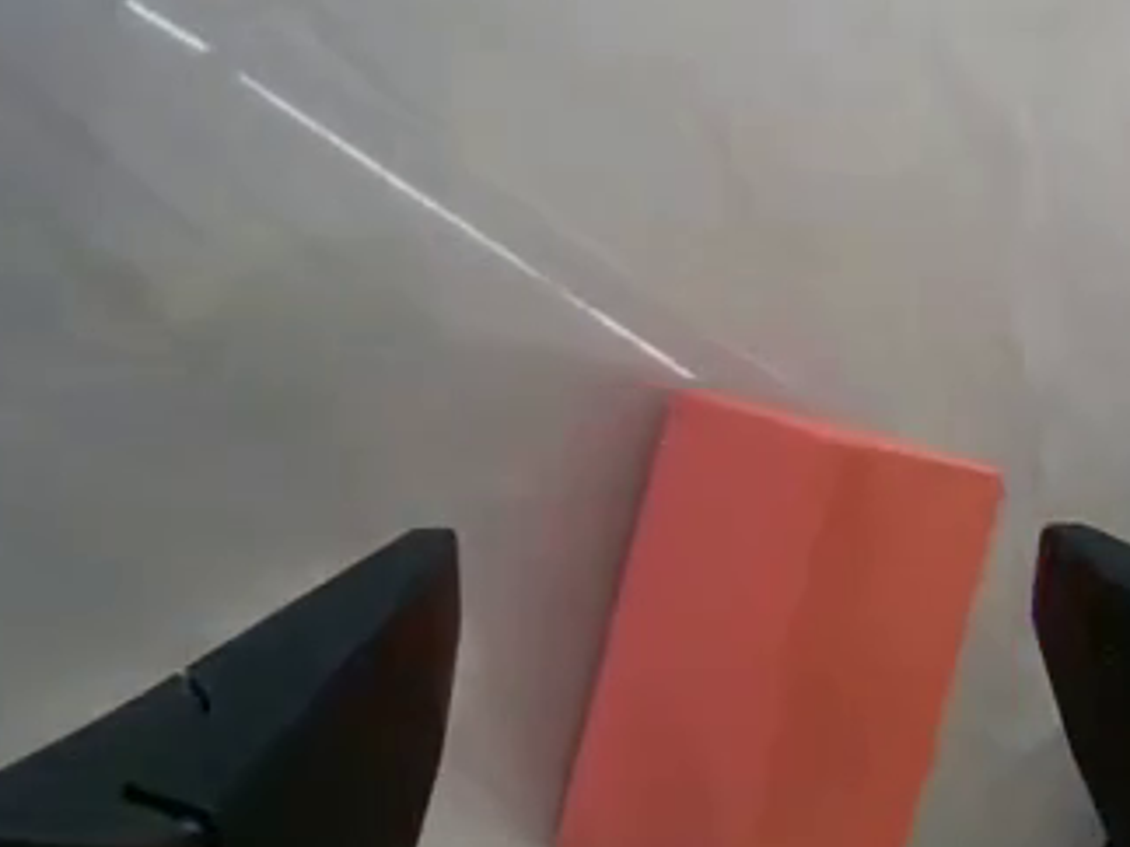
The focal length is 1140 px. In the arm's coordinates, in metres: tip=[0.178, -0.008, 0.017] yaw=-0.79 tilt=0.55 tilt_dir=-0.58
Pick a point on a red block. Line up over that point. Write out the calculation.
Red block: at (809, 530)
Where the gripper would land: (616, 485)
Gap right in the image ≈ 0.009 m
Gap up in the image ≈ 0.002 m
Image right, in the arm's axes = (cos(yaw), sin(yaw)) = (cos(-0.79), sin(-0.79)) = (0.704, -0.710)
Image up, in the arm's axes = (-sin(yaw), cos(yaw)) = (0.710, 0.704)
Move = gap right × image right + gap up × image up = 0.009 × (0.704, -0.710) + 0.002 × (0.710, 0.704) = (0.008, -0.005) m
New position = tip + move = (0.178, -0.008) + (0.008, -0.005) = (0.186, -0.013) m
Distance to move = √(0.008² + (-0.005)²) = 0.009 m
Lined up before moving (within 0.02 m)? 0.009 < 0.02, so yes
